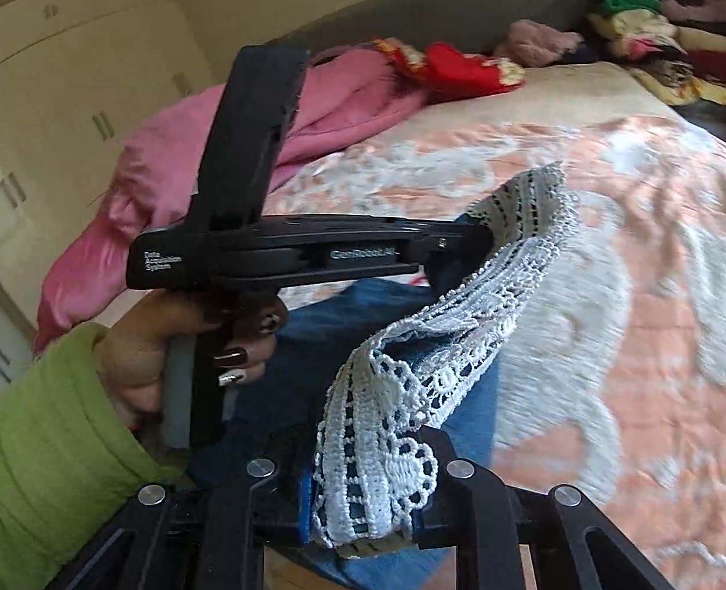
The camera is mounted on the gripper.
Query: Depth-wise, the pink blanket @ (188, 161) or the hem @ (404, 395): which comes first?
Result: The hem
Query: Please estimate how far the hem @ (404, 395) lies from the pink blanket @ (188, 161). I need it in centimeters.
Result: 67.3 cm
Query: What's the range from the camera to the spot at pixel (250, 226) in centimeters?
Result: 12.7 cm
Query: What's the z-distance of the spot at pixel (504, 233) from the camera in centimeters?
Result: 17.6 cm
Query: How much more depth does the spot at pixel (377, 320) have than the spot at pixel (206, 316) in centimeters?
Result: 13.6 cm
